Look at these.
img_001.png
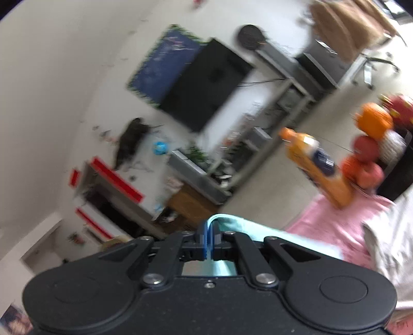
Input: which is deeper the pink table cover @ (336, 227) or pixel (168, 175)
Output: Pixel (168, 175)
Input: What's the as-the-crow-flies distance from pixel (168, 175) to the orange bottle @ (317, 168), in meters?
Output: 2.44 meters
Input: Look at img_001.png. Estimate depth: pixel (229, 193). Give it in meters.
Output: 2.52 meters
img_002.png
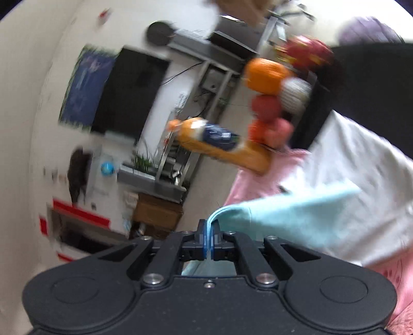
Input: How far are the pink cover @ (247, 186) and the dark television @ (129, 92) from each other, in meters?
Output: 2.10 meters
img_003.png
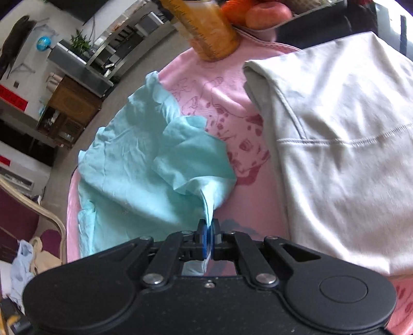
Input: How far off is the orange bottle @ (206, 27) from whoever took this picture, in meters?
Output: 0.25 meters
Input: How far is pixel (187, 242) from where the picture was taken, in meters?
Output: 0.10 meters
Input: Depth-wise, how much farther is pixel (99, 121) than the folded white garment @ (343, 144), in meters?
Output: 1.57 meters
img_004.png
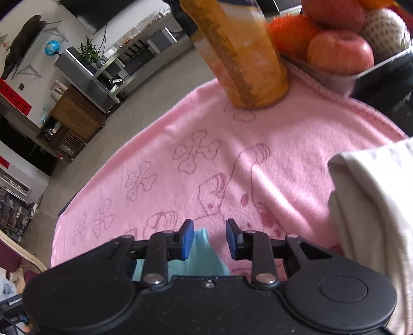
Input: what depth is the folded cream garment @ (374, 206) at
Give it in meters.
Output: 0.08 meters
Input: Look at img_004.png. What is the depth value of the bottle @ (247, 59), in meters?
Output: 0.17 meters
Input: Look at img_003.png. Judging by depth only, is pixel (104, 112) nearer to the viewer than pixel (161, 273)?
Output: Nope
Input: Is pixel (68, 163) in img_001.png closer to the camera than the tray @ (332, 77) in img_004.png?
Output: Nope
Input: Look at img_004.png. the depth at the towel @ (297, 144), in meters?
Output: 0.17 meters
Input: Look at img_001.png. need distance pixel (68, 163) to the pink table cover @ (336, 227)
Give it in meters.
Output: 3.87 meters
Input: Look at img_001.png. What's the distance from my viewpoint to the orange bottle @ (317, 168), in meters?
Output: 0.43 meters
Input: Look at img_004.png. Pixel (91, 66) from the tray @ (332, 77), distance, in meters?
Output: 2.20 meters
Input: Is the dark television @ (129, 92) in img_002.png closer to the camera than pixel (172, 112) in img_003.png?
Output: Nope
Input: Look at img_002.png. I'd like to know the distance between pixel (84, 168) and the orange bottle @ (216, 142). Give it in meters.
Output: 2.35 meters
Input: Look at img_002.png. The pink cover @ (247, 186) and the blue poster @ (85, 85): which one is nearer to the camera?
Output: The pink cover
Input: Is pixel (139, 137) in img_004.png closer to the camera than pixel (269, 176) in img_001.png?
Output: Yep
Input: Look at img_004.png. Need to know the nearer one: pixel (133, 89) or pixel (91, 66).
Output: Pixel (91, 66)
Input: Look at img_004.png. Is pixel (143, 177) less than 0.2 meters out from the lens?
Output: Nope
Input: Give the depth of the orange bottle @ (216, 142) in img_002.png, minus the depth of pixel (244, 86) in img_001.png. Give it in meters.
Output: -1.68 meters
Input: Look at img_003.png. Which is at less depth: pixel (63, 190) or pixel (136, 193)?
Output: Pixel (136, 193)
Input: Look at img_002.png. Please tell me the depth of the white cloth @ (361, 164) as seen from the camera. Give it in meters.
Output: 0.22 meters
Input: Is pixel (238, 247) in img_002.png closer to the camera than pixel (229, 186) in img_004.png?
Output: Yep
